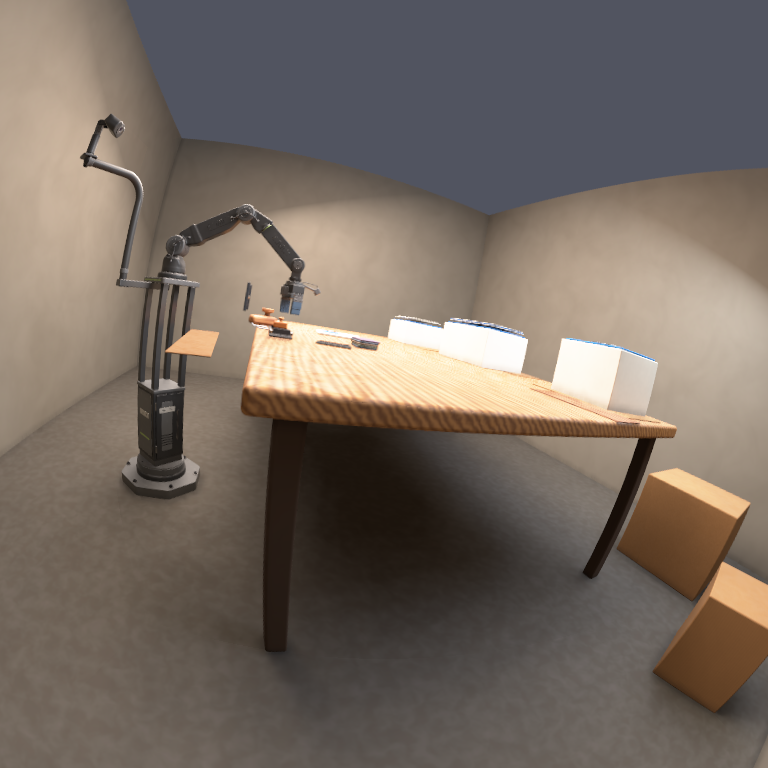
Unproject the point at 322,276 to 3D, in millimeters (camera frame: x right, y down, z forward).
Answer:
(-677, -1183, 3690)

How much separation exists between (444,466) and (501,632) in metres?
1.441

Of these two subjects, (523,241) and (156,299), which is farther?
(523,241)

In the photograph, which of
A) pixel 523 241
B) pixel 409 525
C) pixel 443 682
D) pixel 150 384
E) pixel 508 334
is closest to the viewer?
pixel 443 682

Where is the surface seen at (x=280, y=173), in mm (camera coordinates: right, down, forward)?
(-1133, -2305, 3241)

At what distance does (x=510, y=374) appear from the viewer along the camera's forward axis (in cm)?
169.7

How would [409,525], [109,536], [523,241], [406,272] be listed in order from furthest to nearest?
[406,272] > [523,241] > [409,525] > [109,536]

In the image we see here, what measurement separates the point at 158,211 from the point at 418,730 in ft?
14.115

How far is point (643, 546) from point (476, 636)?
3.561 ft

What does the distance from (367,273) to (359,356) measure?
2940 mm

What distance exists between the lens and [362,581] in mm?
1085

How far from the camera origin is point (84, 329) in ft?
6.105

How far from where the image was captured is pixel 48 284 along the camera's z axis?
128.6 cm

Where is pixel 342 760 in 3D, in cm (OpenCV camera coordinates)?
(-8.8, 80.3, 42.9)

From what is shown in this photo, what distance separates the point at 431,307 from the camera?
13.823 ft

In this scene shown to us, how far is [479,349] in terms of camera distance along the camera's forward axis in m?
1.749

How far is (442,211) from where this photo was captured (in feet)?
13.006

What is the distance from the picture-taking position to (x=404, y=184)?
3726mm

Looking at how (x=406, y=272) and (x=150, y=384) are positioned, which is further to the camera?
(x=406, y=272)

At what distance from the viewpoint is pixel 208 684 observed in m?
0.541

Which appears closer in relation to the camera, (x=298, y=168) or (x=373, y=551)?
(x=373, y=551)

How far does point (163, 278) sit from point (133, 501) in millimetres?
916

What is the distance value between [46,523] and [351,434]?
2.090 meters
